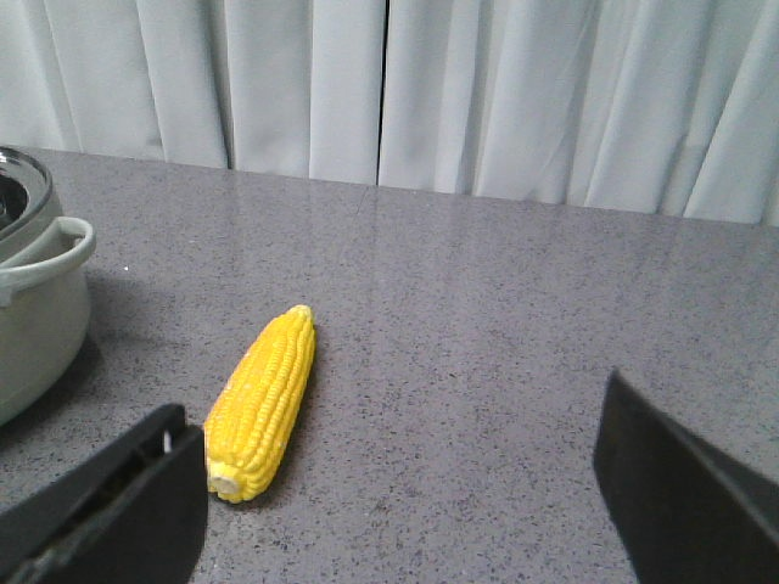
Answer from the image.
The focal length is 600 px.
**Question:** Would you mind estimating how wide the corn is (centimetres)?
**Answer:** 4.8 cm

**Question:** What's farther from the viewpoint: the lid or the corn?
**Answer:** the lid

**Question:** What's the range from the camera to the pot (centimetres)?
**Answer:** 36.9 cm

